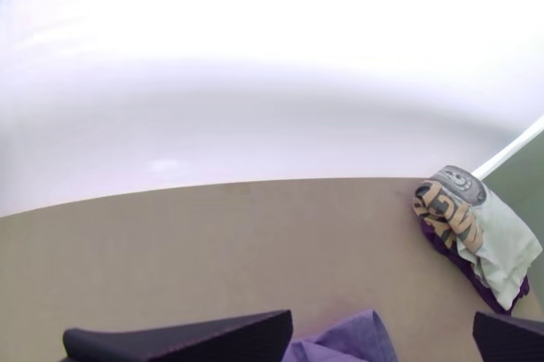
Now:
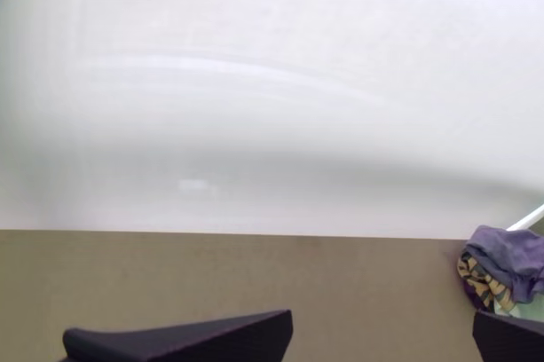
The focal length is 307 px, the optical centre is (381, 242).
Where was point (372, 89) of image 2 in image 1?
[286, 8]
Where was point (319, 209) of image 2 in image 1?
[252, 153]
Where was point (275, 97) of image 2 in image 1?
[180, 31]
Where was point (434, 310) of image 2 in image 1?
[387, 254]
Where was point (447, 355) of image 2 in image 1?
[406, 304]
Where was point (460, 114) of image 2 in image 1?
[397, 32]
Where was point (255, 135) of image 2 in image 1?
[165, 76]
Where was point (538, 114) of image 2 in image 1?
[492, 33]
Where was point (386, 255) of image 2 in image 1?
[328, 196]
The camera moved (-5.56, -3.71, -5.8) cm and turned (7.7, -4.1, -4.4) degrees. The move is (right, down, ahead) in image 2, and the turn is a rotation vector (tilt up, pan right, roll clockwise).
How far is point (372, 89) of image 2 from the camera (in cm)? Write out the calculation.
Same point in image 1: (286, 8)
Lens distortion: too large to triangulate
Depth ~ 35.3 cm
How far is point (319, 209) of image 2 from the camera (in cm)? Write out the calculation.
Same point in image 1: (252, 153)
Lens distortion: too large to triangulate
Depth ~ 53.7 cm
